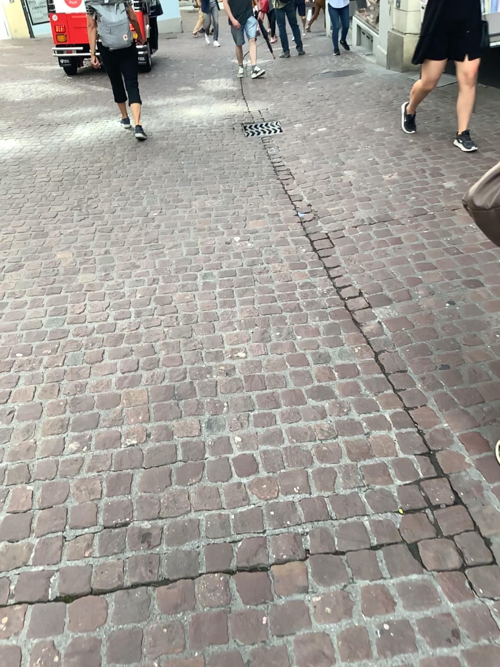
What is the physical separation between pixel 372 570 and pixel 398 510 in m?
0.23

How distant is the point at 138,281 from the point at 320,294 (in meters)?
0.99

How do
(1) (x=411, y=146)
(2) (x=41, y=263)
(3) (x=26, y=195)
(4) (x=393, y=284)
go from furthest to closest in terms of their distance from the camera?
(1) (x=411, y=146)
(3) (x=26, y=195)
(2) (x=41, y=263)
(4) (x=393, y=284)

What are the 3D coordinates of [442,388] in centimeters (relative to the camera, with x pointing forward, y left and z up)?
(212, -75, -24)

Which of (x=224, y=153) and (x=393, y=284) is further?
(x=224, y=153)

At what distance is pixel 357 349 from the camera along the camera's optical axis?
2.39 metres

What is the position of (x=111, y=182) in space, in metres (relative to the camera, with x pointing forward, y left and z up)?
(4.38, 1.09, 1.14)

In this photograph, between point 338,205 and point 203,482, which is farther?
point 338,205

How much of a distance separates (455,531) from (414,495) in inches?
6.4

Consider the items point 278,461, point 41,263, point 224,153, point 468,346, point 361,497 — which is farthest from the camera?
point 224,153

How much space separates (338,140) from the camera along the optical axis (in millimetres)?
4938

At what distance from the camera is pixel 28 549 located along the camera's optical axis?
5.36ft

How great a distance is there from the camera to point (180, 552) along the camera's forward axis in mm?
1604

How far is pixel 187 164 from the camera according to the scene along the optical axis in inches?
186

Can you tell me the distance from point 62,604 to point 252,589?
0.51 m

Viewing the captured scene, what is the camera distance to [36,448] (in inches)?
78.1

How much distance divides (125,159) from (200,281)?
2462mm

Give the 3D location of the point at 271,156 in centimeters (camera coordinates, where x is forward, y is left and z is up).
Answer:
(477, -19, 147)

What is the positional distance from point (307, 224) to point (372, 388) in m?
1.60

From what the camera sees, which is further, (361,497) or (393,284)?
(393,284)

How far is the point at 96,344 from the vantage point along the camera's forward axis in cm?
252

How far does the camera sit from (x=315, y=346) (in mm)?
2430

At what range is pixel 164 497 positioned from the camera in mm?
1776
